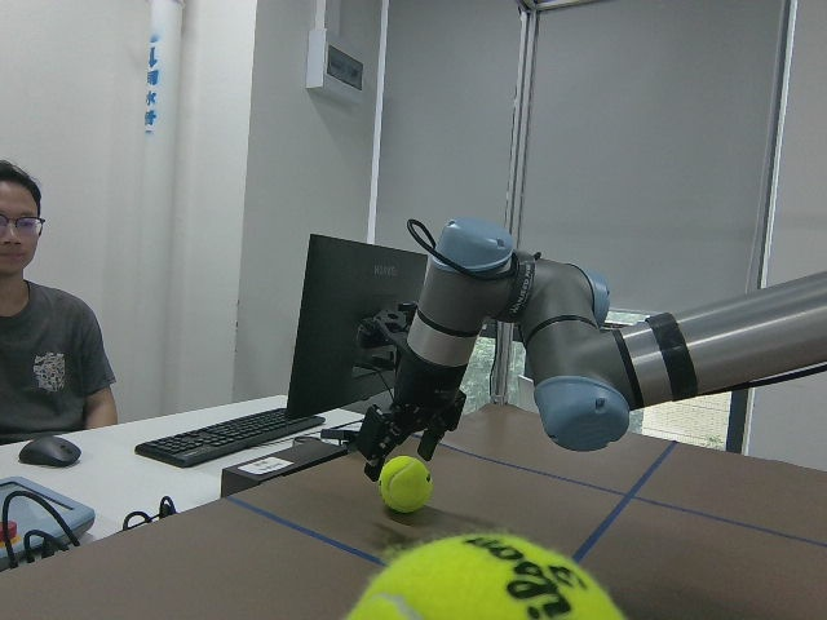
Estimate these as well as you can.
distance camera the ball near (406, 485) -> 72.6 cm.
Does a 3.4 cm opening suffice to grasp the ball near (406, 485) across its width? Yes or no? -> No.
